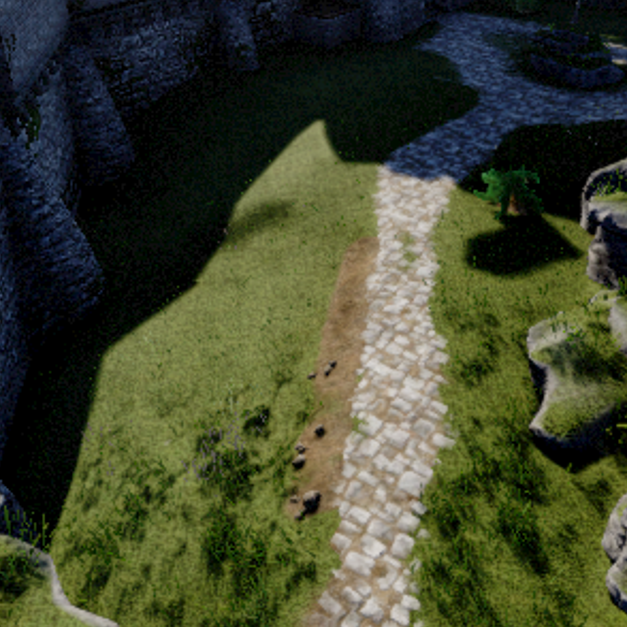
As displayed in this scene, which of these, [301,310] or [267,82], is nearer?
[301,310]

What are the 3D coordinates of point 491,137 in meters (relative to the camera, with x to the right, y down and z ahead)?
(6.23, -6.22, 23.01)

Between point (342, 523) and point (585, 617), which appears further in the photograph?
point (342, 523)

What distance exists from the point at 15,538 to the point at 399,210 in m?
12.4

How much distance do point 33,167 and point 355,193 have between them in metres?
9.30

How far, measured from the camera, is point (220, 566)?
12201 mm

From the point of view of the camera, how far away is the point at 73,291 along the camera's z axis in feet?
62.5

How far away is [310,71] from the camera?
29713 mm

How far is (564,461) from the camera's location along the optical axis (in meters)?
12.6

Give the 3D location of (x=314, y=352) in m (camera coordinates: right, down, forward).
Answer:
(0.03, 0.76, 16.18)

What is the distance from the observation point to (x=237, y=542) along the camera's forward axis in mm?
12445

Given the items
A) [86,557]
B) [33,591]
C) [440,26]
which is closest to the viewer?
[33,591]

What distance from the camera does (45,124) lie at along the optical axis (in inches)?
820

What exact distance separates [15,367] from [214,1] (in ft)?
61.1

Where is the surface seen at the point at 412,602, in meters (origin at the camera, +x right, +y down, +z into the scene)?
(1.43, 3.99, 10.80)

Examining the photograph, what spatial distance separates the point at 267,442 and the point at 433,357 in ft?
12.5

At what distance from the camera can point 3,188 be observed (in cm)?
1684

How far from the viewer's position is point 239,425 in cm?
1488

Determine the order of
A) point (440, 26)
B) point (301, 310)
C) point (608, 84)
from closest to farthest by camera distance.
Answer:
1. point (301, 310)
2. point (608, 84)
3. point (440, 26)

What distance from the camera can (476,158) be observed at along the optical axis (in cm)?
2189

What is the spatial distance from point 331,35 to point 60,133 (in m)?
15.5

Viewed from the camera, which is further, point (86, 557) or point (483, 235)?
point (483, 235)

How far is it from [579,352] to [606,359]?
50cm
